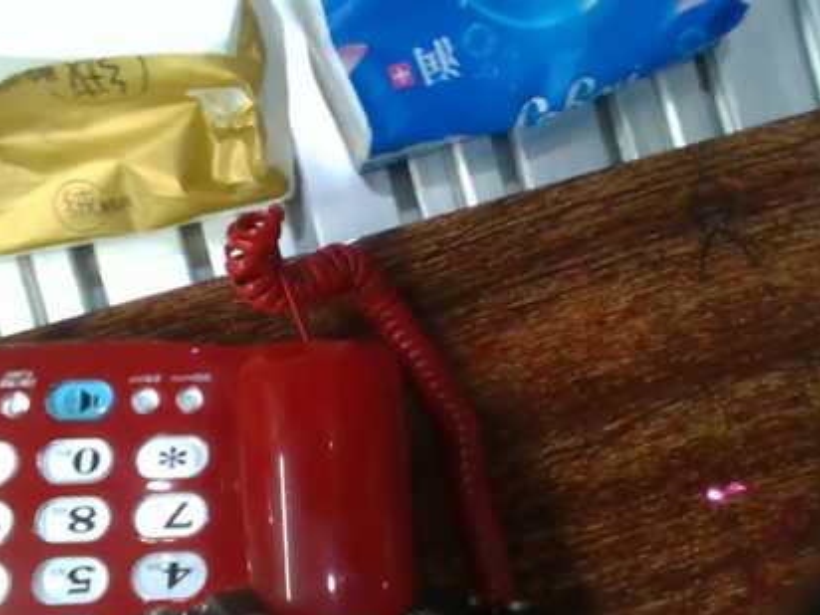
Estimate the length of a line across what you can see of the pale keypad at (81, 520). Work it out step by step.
Real span: about 2.3 cm
Opposite edges: (36, 520), (110, 520)
Span in the image = 110 - 36 = 74 px
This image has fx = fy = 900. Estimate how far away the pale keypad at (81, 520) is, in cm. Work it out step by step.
Distance from the camera = focal length * real span / span in the image = 900 * 2.3 / 74 = 28.0 cm
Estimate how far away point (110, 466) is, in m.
0.29
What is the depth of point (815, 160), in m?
0.33
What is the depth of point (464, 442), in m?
0.32
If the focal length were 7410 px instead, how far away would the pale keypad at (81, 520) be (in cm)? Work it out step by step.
Distance from the camera = focal length * real span / span in the image = 7410 * 2.3 / 74 = 230.3 cm
